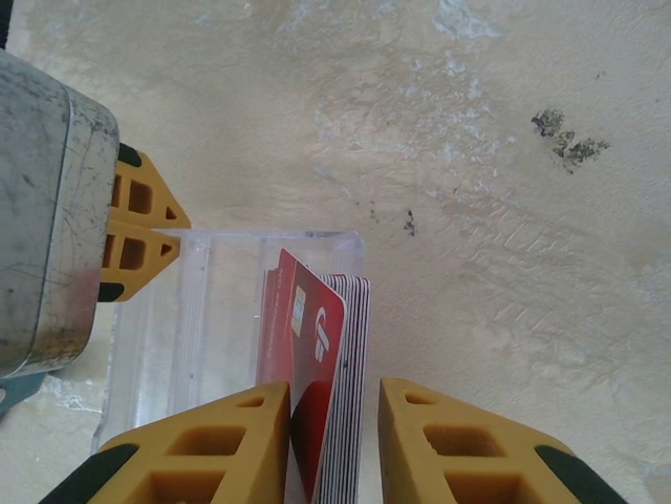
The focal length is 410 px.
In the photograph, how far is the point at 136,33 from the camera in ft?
0.742

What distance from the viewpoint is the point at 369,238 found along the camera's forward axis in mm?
187

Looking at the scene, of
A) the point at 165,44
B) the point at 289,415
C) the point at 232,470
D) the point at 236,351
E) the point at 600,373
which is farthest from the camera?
the point at 165,44

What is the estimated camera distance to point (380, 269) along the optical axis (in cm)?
18.5

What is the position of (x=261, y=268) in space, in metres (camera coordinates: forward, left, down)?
(0.196, 0.034, 0.009)

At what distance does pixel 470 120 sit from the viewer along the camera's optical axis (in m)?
0.184

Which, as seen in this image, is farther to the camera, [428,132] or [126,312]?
[126,312]

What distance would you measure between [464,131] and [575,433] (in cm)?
13.2

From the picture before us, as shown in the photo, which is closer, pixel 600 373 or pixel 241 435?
pixel 241 435

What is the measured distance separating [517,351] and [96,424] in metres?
0.202

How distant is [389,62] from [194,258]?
5.25 inches

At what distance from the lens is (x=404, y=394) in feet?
0.270

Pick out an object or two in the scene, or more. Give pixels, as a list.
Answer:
- credit cards (315,347)

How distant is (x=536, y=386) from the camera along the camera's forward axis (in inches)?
6.56

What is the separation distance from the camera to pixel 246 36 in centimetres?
21.2

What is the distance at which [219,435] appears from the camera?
2.86 inches

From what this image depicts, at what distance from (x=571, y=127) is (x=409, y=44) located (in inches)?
3.22

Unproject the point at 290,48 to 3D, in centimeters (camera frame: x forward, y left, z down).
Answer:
(20.6, 2.1, -10.0)
